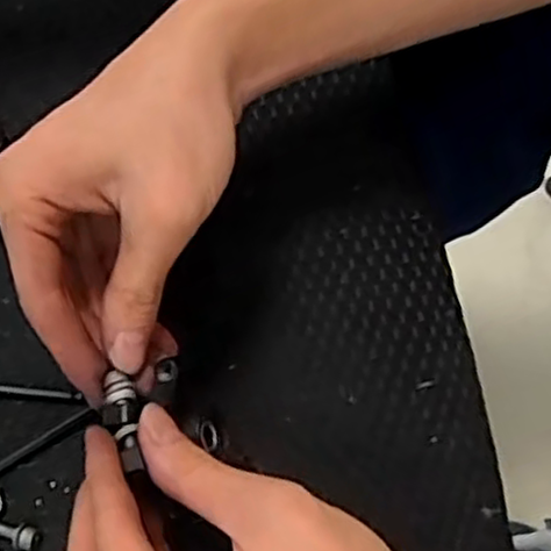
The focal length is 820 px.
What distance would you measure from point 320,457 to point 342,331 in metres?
0.057

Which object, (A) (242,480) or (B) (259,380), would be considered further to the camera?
(B) (259,380)

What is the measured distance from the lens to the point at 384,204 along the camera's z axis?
0.393 m

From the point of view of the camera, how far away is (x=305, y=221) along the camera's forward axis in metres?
0.382

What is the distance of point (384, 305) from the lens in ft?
1.239

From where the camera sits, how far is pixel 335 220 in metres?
0.386

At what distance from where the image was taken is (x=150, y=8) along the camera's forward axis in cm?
41.2

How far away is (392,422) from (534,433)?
535 millimetres

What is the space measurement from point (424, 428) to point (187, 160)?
6.37 inches

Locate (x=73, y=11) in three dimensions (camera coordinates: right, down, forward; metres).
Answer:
(-0.100, -0.129, 0.407)

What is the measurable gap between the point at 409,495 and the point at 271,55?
0.186 meters

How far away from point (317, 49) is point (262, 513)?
16.8 cm

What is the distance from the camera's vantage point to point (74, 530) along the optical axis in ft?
0.865

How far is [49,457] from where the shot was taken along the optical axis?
13.43 inches

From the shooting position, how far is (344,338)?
370 millimetres

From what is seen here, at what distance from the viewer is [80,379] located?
0.932 feet

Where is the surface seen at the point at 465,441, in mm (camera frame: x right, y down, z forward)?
(80, 72, 361)

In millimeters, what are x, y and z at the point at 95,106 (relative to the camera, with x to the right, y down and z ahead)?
(-62, -58, 283)

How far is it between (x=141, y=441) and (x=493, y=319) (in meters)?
0.684
